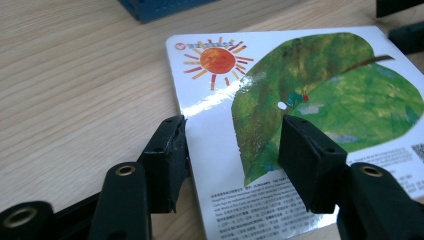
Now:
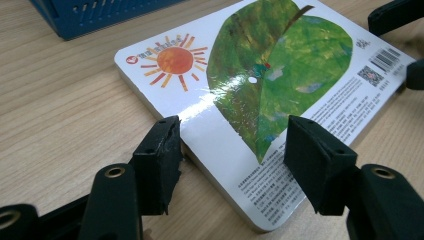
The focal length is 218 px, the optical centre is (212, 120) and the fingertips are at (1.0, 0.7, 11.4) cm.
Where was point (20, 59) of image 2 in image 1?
[101, 41]
